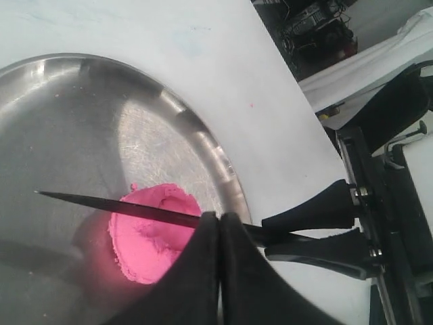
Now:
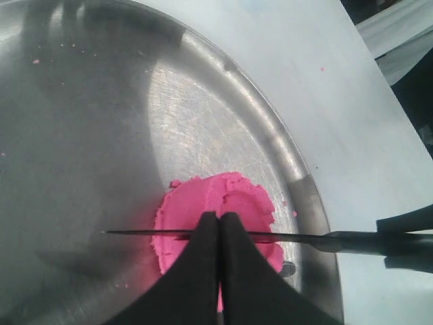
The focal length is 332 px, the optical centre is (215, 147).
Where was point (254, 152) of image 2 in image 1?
[202, 173]
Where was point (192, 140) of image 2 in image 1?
[154, 159]
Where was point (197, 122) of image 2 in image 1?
[160, 147]
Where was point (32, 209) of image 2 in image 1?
out of view
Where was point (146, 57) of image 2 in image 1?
[127, 99]
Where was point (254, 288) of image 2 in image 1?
on the gripper
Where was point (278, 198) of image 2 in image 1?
[217, 210]
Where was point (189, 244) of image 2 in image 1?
on the gripper
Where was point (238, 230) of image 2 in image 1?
on the gripper
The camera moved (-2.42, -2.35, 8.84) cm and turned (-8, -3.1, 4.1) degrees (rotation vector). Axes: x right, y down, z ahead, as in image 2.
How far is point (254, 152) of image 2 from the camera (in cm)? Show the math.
Same point in image 1: (202, 173)
Lens distortion: small
With the camera's turn undone = (202, 173) rotated by (8, 3.1, -4.1) degrees = (220, 127)
Disparity in x = 220 - 254 = -34 px
Pixels from centre = 220 - 215 = 5 px
Depth = (focal length * move right - pixels from centre * move ahead) / disparity = (332 * (-2.42) - 5 * 8.84) / (-34) = (-803.44 - 44.2) / (-34) = -847.64 / (-34) = 24.9 cm
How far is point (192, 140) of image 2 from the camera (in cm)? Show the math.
Same point in image 1: (154, 159)
Lens distortion: small
With the camera's turn undone = (154, 159) rotated by (8, 3.1, -4.1) degrees = (172, 116)
Disparity in y = 116 - 140 = -24 px
Pixels from centre = 116 - 147 = -31 px
Depth = (focal length * move down - pixels from centre * move ahead) / disparity = (332 * (-2.35) - (-31) * 8.84) / (-24) = (-780.2 - (-274.04)) / (-24) = -506.16 / (-24) = 21.1 cm
